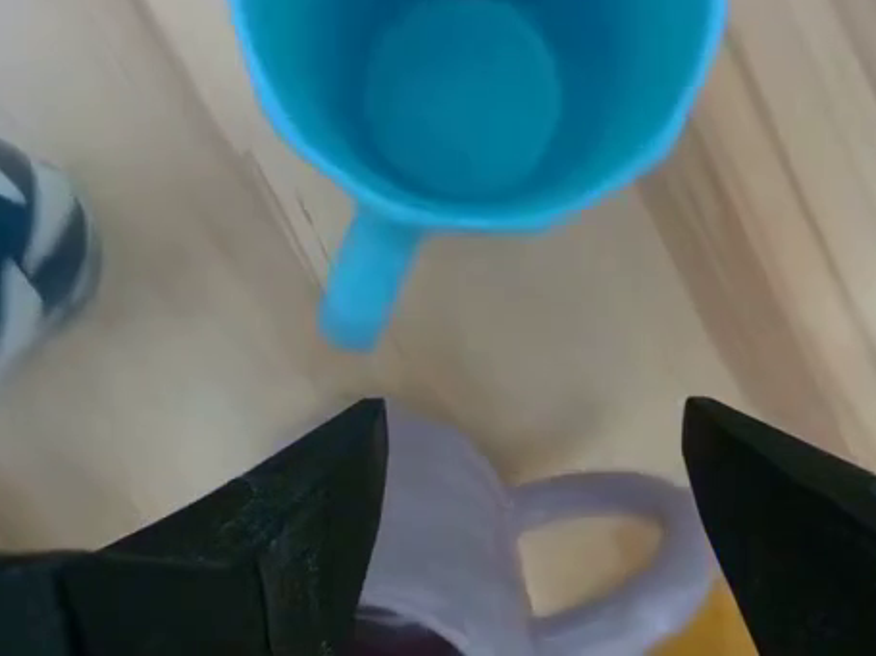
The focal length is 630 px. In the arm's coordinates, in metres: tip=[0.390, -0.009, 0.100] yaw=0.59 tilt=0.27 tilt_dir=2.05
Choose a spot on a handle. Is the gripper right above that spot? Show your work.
Handle: pixel (380, 245)
Where the gripper would land: (509, 343)
Gap right in the image ≈ -0.029 m
Gap up in the image ≈ 0.030 m
Image right, in the arm's axes = (cos(yaw), sin(yaw)) = (cos(0.59), sin(0.59)) = (0.831, 0.556)
Image up, in the arm's axes = (-sin(yaw), cos(yaw)) = (-0.556, 0.831)
Move = gap right × image right + gap up × image up = -0.029 × (0.831, 0.556) + 0.030 × (-0.556, 0.831) = (-0.041, 0.009) m
New position = tip + move = (0.390, -0.009) + (-0.041, 0.009) = (0.349, 0.000) m
Length of the move = √((-0.041)² + 0.009²) = 0.042 m
Lined up (within 0.02 m)? 0.042 ≥ 0.02, so no
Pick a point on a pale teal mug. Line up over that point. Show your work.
Pale teal mug: pixel (478, 87)
Where the gripper would land: (509, 343)
Gap right in the image ≈ -0.010 m
Gap up in the image ≈ 0.081 m
Image right, in the arm's axes = (cos(yaw), sin(yaw)) = (cos(0.59), sin(0.59)) = (0.831, 0.556)
Image up, in the arm's axes = (-sin(yaw), cos(yaw)) = (-0.556, 0.831)
Move = gap right × image right + gap up × image up = -0.010 × (0.831, 0.556) + 0.081 × (-0.556, 0.831) = (-0.053, 0.062) m
New position = tip + move = (0.390, -0.009) + (-0.053, 0.062) = (0.337, 0.053) m
Length of the move = √((-0.053)² + 0.062²) = 0.082 m
Lined up before the move (within 0.02 m)? 0.082 ≥ 0.02, so no
